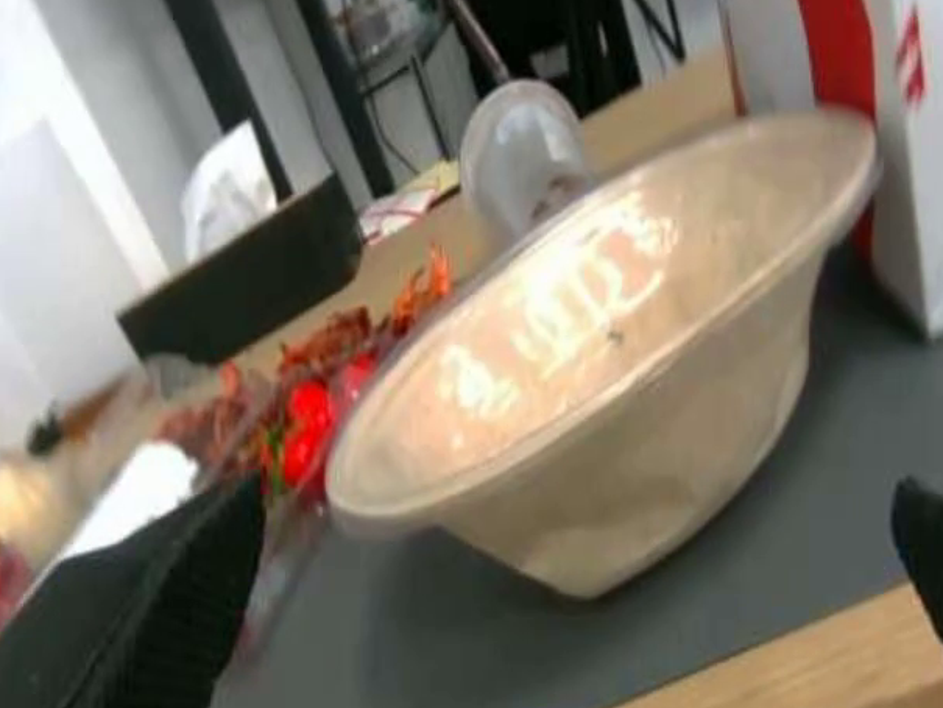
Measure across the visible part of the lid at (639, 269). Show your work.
Physical size ≈ 21.0 cm
Edges: (329, 498), (852, 112)
Size in pixels = sqrt((852 - 329)^2 + (498 - 112)^2) = 650 px
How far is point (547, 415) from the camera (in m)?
0.31
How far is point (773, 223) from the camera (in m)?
0.29
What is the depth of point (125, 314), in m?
0.75
